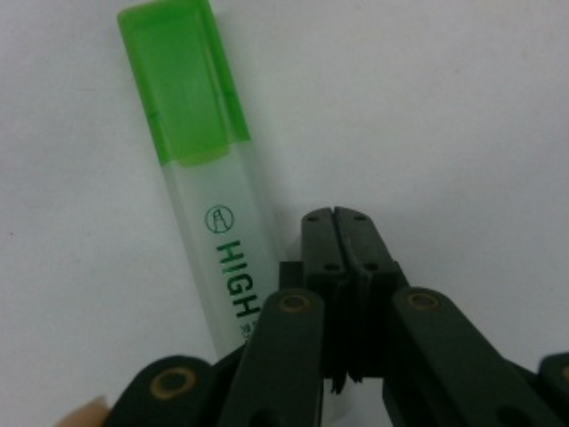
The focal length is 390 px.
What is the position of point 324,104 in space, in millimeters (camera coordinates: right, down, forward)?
(12, -33, 116)

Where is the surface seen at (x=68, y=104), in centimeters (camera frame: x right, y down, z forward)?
(-6.2, -3.2, 11.4)

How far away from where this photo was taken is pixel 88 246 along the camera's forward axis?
115mm

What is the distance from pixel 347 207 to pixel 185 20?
6.8cm

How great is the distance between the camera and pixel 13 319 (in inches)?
4.55

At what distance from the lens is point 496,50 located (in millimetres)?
116

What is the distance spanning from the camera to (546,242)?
4.65 inches

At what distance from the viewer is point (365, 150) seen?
0.382 ft

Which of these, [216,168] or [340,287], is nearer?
[340,287]

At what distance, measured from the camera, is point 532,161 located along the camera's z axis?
0.117m

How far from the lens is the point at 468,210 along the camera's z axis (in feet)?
0.385

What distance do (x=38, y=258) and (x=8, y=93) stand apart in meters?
0.048

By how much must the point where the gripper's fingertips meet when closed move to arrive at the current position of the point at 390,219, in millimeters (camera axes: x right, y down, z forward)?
(18, -6, 4)

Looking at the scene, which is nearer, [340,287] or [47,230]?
[340,287]

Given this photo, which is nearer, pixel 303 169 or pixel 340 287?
pixel 340 287

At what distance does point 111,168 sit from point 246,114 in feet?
0.139

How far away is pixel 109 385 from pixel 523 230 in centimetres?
13.6

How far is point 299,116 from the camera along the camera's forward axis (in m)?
0.116

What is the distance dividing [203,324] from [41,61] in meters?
0.090

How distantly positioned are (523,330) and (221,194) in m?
0.103

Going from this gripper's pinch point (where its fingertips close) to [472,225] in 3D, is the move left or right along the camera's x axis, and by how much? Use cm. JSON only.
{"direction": "right", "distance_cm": 4.4}

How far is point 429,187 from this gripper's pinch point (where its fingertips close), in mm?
34

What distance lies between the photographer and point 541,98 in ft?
0.383

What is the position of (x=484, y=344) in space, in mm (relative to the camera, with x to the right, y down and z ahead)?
(31, 20, 58)

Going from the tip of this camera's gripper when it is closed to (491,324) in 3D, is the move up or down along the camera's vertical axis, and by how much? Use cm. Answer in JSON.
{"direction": "down", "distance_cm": 2.8}
